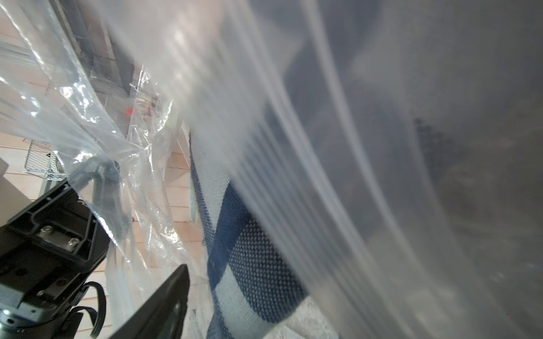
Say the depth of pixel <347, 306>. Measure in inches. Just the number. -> 2.6
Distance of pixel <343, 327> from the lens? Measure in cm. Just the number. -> 8.1
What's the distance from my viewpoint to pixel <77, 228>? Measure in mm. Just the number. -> 158
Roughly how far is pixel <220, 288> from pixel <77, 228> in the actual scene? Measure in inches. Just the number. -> 5.1
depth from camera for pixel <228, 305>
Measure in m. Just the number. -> 0.126
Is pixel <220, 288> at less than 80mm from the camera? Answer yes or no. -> No.
